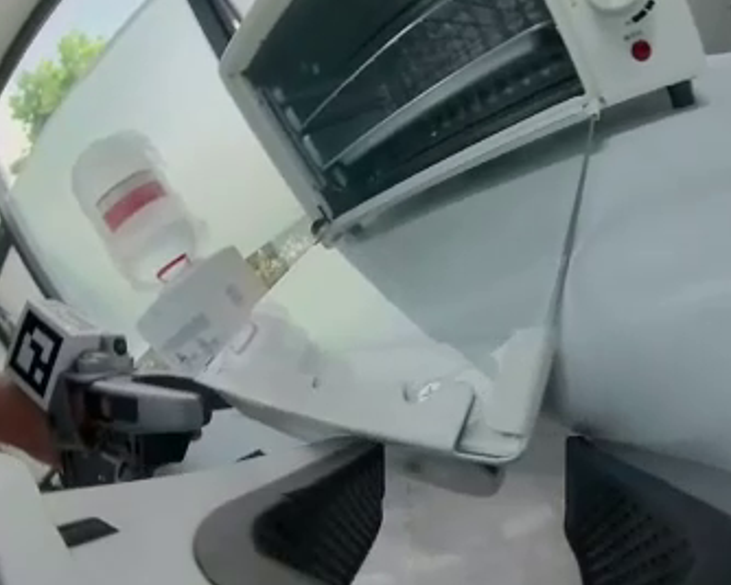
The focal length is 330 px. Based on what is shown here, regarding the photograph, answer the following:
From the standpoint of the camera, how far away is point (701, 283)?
5.6 centimetres

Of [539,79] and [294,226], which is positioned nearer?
[539,79]

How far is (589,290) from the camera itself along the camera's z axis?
91 mm

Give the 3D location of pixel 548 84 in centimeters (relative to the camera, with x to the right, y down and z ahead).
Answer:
(12.7, -15.8, 19.3)

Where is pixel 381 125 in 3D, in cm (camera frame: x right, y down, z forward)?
(1.0, -16.2, 30.7)

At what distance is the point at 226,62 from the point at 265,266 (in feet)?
3.994

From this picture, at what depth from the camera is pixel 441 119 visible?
0.895ft

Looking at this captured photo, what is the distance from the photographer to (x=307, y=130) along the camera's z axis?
0.381 meters

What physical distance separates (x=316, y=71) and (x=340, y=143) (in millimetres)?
151

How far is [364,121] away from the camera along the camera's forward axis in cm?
32.0

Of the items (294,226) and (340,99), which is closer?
(340,99)

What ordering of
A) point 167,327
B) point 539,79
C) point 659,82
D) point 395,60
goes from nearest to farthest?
point 659,82 < point 539,79 < point 395,60 < point 167,327

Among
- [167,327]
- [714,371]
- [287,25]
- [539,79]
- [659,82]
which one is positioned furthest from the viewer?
[167,327]

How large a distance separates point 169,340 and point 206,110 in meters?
0.939

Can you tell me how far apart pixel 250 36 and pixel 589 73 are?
1.114 ft

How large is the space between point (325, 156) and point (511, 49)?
0.820 ft

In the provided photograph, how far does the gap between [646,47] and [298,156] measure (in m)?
0.368

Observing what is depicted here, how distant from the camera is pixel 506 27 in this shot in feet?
0.608

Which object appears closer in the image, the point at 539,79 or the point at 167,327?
the point at 539,79

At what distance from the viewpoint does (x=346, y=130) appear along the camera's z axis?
341 mm

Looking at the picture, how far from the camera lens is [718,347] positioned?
45 mm

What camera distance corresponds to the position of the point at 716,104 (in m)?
0.108

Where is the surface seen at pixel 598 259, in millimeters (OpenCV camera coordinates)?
(77, -11, 92)
